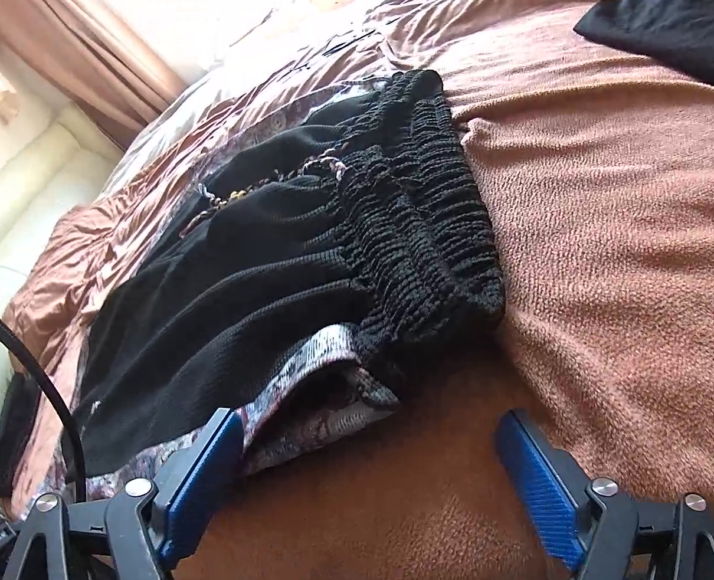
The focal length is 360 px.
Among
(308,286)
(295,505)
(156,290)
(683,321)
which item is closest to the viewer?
(683,321)

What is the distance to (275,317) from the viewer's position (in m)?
0.15

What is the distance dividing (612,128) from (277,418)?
0.21m

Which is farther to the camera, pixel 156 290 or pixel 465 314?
pixel 156 290

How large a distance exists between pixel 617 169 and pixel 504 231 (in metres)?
0.07

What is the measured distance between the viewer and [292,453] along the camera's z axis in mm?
117

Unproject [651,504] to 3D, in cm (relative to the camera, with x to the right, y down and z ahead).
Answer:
(7.0, 5.0, 5.6)

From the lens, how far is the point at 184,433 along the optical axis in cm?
14.2

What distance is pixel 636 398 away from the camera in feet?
0.28

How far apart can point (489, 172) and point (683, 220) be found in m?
0.10

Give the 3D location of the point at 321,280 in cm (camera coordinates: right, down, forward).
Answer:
(-1.5, -0.4, 16.2)

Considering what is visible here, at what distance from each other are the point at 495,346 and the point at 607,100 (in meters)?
0.16

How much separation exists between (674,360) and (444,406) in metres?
0.08

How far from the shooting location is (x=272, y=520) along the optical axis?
0.12 metres

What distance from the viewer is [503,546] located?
0.274 feet

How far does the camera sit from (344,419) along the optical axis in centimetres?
11.2

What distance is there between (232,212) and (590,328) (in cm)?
20.7

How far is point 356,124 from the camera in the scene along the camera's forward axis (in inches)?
9.30

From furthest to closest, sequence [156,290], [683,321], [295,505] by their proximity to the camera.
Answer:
[156,290], [295,505], [683,321]

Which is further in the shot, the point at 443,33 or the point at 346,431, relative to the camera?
the point at 443,33

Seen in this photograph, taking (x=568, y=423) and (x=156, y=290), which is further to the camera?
(x=156, y=290)

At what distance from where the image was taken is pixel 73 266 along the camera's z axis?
2.000 feet

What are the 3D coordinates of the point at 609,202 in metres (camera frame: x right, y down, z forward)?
(0.103, -0.038, 0.125)
